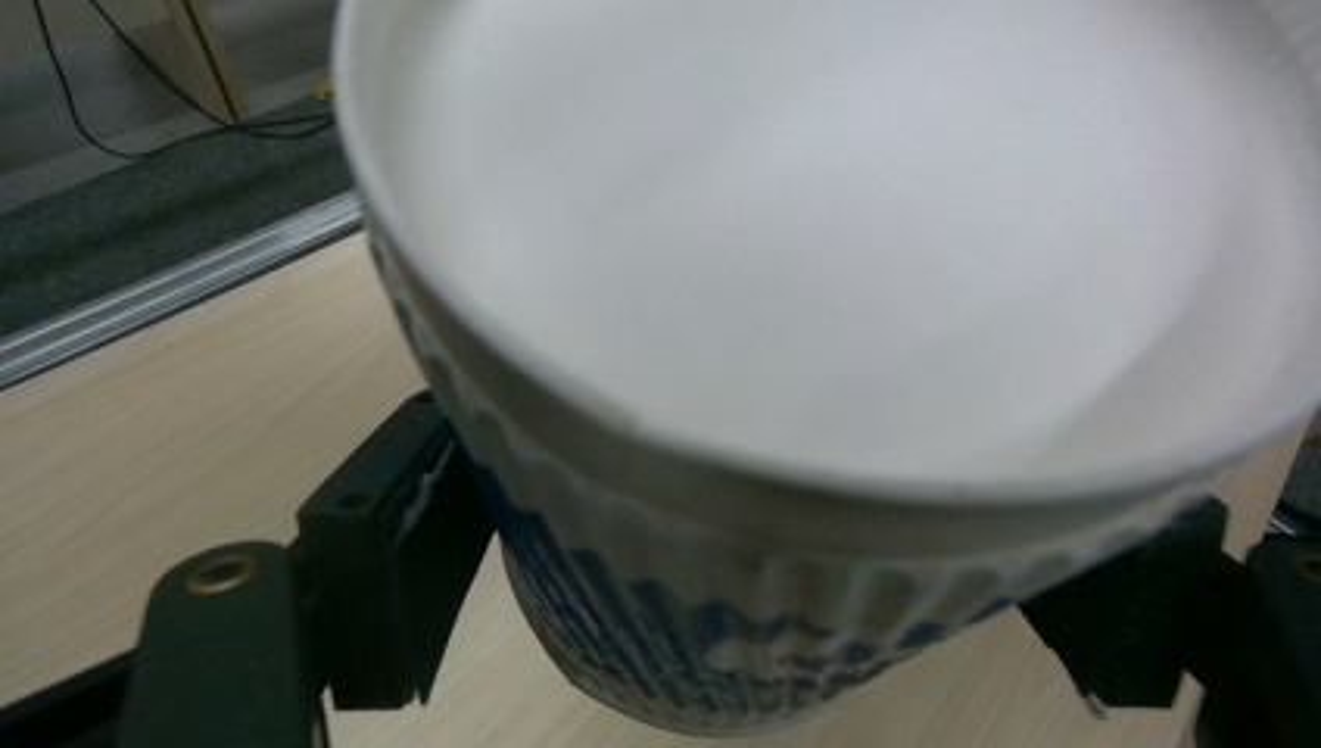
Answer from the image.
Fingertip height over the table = 283 mm.
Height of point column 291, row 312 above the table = 0 mm.
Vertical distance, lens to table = 378 mm.
